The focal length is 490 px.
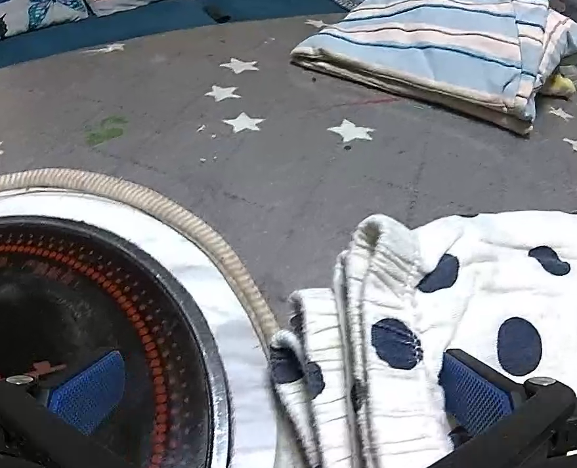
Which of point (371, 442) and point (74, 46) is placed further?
point (74, 46)

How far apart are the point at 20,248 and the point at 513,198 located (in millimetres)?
289

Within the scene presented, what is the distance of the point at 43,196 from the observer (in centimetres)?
26.2

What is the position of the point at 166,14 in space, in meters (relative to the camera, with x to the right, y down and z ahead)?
(-0.384, -0.695, 1.402)

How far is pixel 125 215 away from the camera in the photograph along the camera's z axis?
0.837 ft

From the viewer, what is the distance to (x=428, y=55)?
359 mm

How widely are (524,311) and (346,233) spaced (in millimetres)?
107

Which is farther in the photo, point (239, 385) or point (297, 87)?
point (297, 87)

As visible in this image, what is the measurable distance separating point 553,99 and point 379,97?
184 millimetres

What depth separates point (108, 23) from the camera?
1326 mm

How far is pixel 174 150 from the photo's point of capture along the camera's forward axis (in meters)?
0.295

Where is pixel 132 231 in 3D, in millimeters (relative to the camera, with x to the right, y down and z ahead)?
(-82, -1, 247)

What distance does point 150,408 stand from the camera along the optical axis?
0.583 ft

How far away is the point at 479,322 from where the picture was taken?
0.160 metres

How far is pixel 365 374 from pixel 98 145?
239mm

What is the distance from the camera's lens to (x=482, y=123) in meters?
0.348

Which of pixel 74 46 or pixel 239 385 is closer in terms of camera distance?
pixel 239 385
